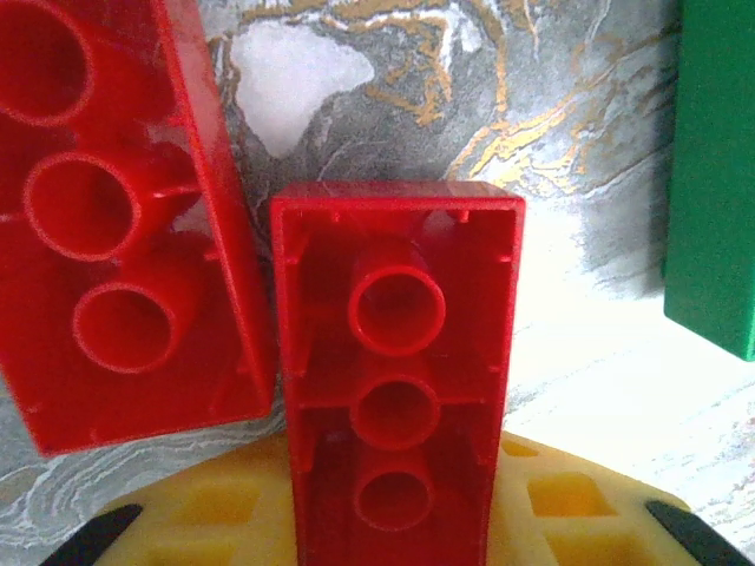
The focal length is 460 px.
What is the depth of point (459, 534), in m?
0.075
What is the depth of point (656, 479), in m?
0.111
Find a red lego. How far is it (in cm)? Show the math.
Location: (396, 366)
Endpoints: (283, 373), (509, 373)
Size in the image = 509 - 283 = 226 px
Real size ~ 3.2 cm
Distance from the camera = focal length * real size / size in the image = 460 * 3.2 / 226 = 6.5 cm
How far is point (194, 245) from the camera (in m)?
0.072
